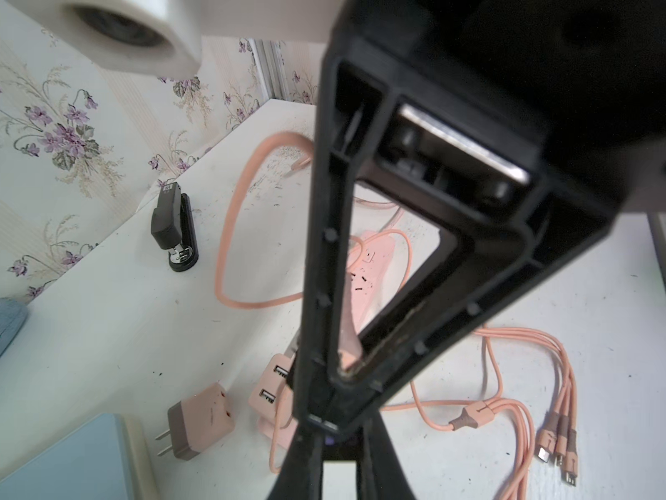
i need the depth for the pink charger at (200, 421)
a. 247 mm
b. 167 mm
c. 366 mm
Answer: a
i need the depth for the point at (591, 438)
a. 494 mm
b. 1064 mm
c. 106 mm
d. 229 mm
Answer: d
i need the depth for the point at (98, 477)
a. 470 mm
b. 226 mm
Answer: b
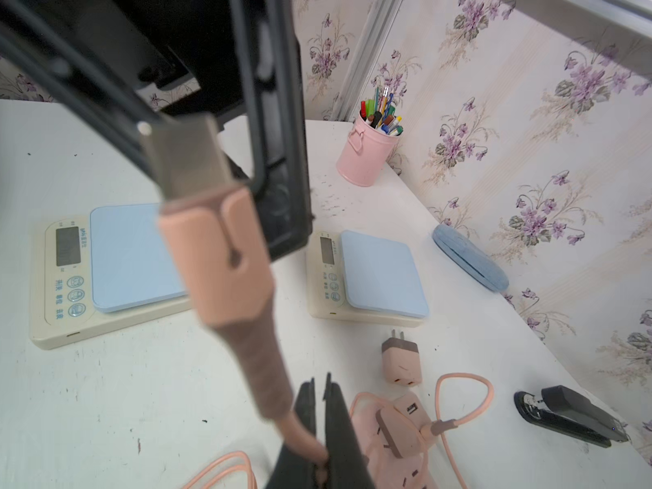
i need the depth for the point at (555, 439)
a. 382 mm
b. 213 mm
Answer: a
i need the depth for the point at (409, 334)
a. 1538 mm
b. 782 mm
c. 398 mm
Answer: c
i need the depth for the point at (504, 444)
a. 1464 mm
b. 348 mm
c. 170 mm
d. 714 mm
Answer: b
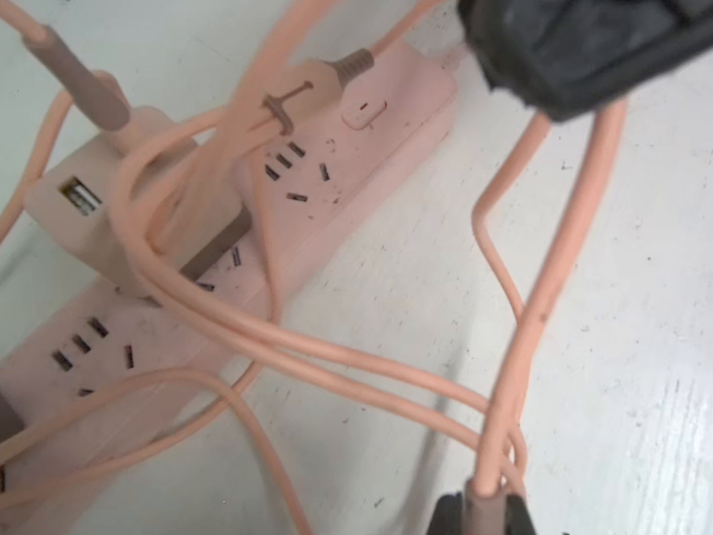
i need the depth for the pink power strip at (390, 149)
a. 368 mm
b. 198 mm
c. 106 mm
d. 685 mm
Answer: b
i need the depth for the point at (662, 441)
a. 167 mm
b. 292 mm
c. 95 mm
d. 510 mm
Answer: a
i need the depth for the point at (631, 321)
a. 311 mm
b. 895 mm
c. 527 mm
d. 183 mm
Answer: d
